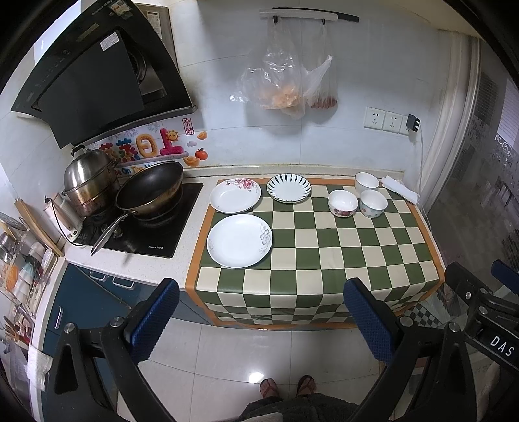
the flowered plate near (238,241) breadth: 8.3 inches
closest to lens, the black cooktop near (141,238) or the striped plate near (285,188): the black cooktop
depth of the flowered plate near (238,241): 25.3 inches
